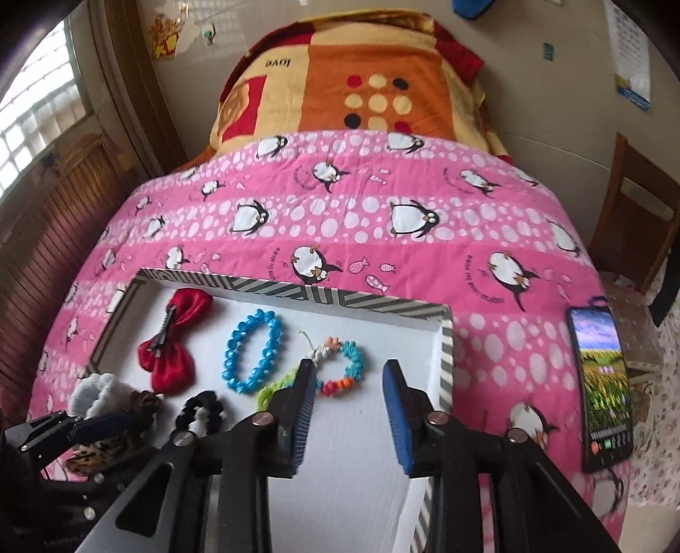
### i need the depth for pixel (291, 311)
A rough figure will do.
~23 cm

### i need the depth for pixel (316, 299)
A rough figure will do.
~21 cm

### i need the depth for pixel (381, 507)
A rough figure will do.
~12 cm

### i need the depth for pixel (468, 367)
A rough figure will do.
~18 cm

### i need the depth for pixel (386, 117)
A rough figure will do.
~37 cm

